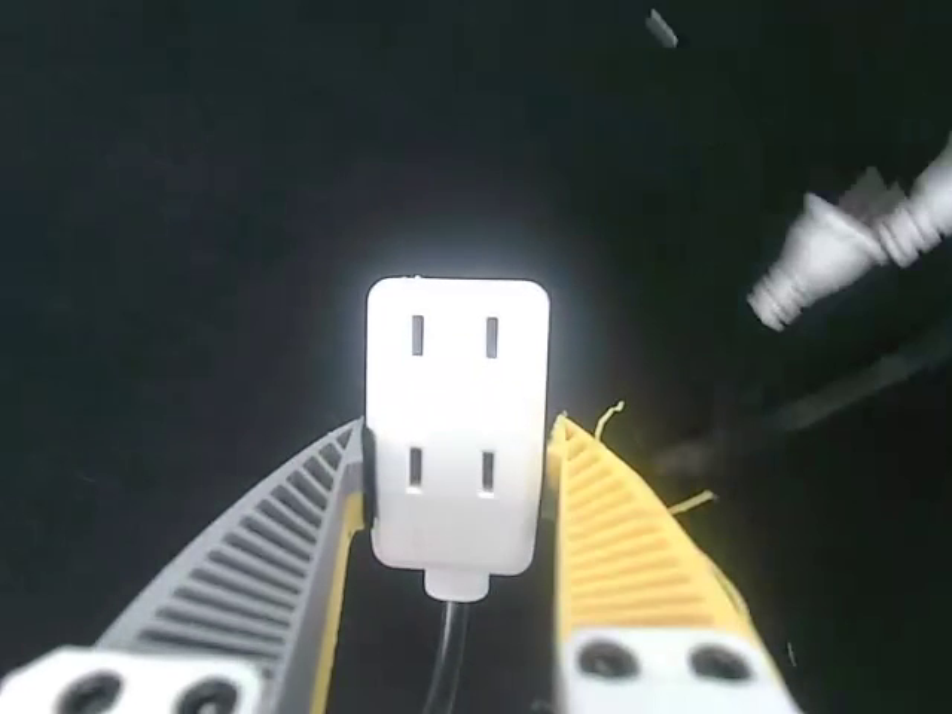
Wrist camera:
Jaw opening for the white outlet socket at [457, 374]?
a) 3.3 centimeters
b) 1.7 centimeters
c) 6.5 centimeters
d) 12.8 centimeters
a)
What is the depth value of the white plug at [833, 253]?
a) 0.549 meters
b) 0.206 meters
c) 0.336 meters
b)
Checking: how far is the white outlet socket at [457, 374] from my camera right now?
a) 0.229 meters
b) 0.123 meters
b)
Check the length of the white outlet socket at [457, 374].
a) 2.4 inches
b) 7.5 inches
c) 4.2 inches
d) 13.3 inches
a)
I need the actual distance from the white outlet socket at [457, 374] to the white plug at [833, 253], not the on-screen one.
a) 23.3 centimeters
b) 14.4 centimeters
b)
